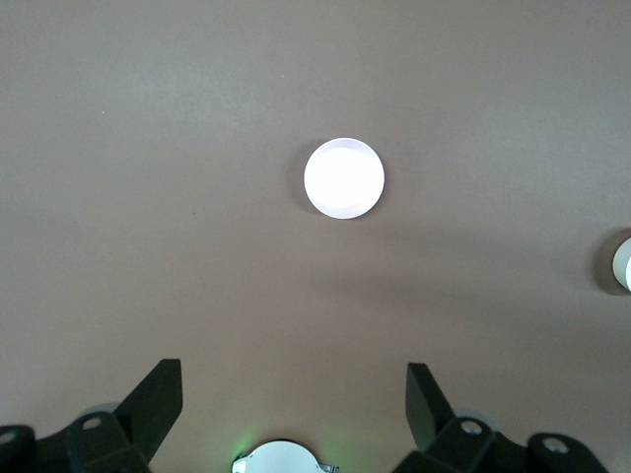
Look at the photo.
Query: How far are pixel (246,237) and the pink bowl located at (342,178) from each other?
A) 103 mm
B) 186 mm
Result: B
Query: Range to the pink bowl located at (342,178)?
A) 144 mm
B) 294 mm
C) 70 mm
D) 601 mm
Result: D
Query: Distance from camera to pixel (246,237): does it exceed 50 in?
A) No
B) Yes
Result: A
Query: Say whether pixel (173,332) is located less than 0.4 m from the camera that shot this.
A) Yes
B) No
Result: B
